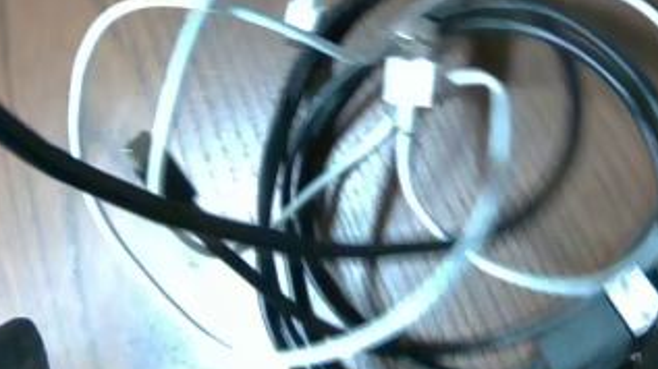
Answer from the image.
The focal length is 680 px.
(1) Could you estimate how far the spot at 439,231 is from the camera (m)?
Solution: 0.229 metres
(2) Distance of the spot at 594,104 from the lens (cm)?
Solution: 20.6 centimetres
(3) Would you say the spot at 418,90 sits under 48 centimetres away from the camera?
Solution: Yes
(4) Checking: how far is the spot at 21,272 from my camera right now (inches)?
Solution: 12.4 inches
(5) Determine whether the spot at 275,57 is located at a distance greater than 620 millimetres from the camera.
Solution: No
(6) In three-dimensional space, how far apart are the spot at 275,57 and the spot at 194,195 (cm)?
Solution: 6.5 centimetres
